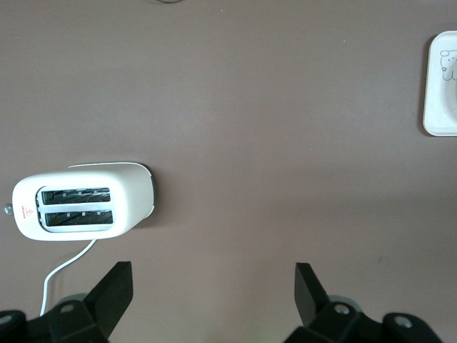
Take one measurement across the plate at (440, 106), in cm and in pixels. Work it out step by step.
True size ≈ 21.5 cm
Edges: (440, 34), (440, 135)
Apparent size = 135 - 34 = 101 px
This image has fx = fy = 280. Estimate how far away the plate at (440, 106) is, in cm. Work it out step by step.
Depth = focal length × true size / apparent size = 280 × 21.5 / 101 = 59.6 cm
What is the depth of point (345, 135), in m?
0.629
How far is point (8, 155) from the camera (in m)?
0.658
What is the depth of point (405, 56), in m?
0.604
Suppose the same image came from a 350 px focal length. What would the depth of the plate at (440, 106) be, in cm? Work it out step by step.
Depth = focal length × true size / apparent size = 350 × 21.5 / 101 = 74.5 cm
